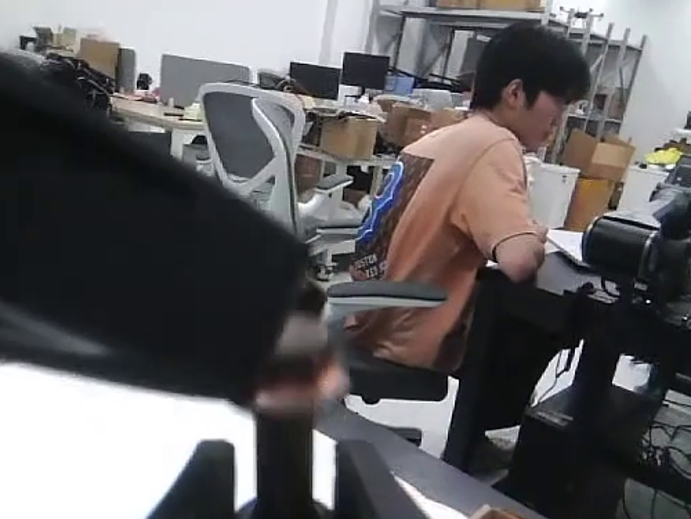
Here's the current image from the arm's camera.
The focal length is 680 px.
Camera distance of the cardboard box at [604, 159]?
The camera is 5.69 m from the cardboard box at [604, 159].
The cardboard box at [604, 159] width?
Around 0.30 m across.
